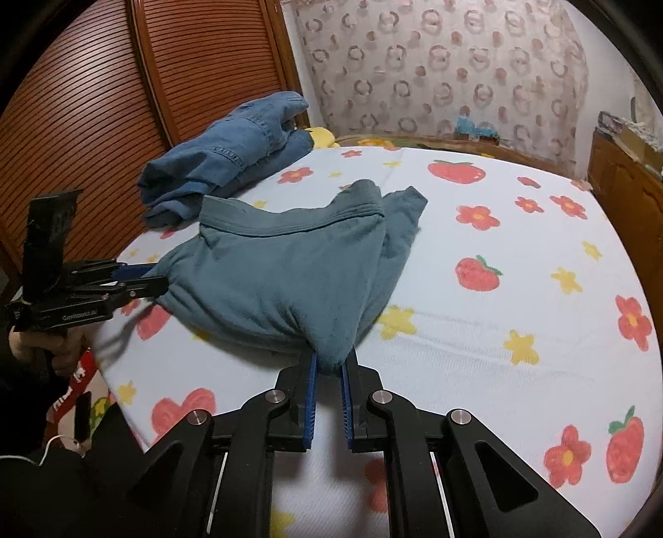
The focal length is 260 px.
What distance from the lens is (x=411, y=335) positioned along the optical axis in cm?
14.3

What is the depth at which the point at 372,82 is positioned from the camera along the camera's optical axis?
1646 mm

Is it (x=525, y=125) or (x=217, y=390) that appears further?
(x=525, y=125)

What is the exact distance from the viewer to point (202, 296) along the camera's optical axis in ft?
0.570

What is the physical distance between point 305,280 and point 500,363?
123 mm

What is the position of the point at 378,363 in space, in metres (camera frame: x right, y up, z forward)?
(0.024, -0.044, 0.136)

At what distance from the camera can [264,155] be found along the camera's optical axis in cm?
33.6

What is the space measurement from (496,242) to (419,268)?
76 millimetres

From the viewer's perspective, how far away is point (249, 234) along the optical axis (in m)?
0.220

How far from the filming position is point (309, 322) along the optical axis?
0.126m

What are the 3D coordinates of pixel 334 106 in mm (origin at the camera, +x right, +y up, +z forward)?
(13, 1567, 1964)

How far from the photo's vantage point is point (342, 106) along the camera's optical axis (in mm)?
1927

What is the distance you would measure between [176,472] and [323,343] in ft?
0.269

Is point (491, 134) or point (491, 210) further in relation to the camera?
point (491, 134)

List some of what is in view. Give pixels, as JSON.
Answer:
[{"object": "curtain", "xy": [448, 62]}, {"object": "slatted wooden door", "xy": [124, 83]}]

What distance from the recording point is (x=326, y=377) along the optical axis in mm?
139

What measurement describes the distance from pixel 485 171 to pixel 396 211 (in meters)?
0.189

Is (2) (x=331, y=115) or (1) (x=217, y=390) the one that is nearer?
(1) (x=217, y=390)
